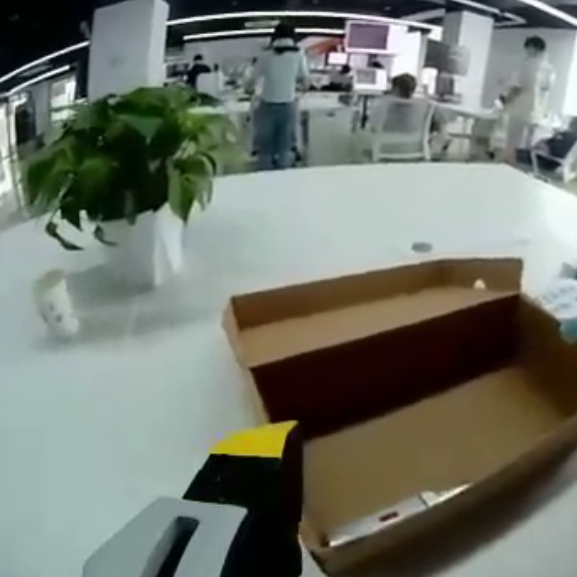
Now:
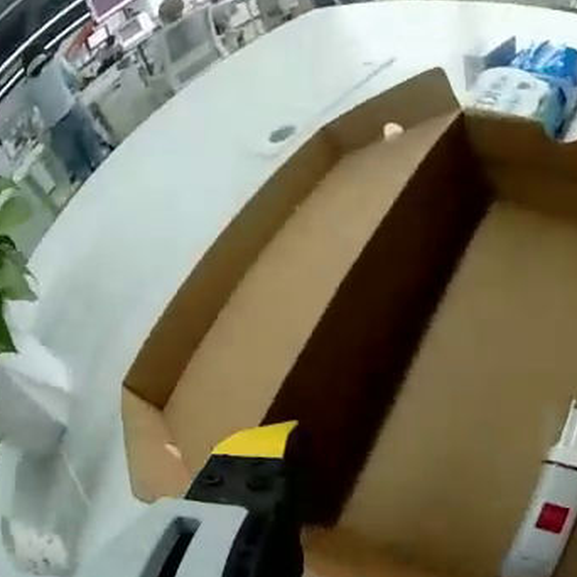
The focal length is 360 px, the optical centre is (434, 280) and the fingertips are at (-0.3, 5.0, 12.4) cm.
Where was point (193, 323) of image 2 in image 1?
[293, 306]
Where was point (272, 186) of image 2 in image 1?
[389, 272]
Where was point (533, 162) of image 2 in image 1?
[543, 346]
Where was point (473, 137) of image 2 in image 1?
[517, 313]
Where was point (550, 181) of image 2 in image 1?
[545, 362]
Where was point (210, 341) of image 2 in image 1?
[294, 321]
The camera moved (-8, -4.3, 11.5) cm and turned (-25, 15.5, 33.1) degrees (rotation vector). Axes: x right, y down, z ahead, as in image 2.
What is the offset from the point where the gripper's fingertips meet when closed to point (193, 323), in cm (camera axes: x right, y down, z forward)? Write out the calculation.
In image 1: (293, 306)
Lens distortion: noticeable, but triangulation still works here
With the camera's turn undone = (293, 306) rotated by (25, -15.5, -33.1) degrees = (163, 264)
Parallax in y = 264 - 323 = -59 px
Pixels from centre = 264 - 280 = -16 px
Depth = (focal length * move down - pixels from centre * move ahead) / parallax = (360 * (-4.3) - (-16) * 11.5) / (-59) = (-1548 - (-184)) / (-59) = -1364 / (-59) = 23.1 cm
Right of the camera: about -18.7 cm
Down from the camera: about 3.3 cm
Offset = (right, down, depth) - fingertips = (-18.7, 3.3, 23.1) - (-0.3, 5.0, 12.4) = (-18.4, -1.7, 10.7) cm
Between the fingers? no
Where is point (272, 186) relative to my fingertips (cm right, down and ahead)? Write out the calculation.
In image 1: (389, 272)
Lens distortion: too large to triangulate
Estimated depth: about 28.5 cm
Right of the camera: about -14.2 cm
Down from the camera: about -8.2 cm
Offset = (right, down, depth) - fingertips = (-14.2, -8.2, 28.5) - (-0.3, 5.0, 12.4) = (-13.9, -13.2, 16.1) cm
Between the fingers? no
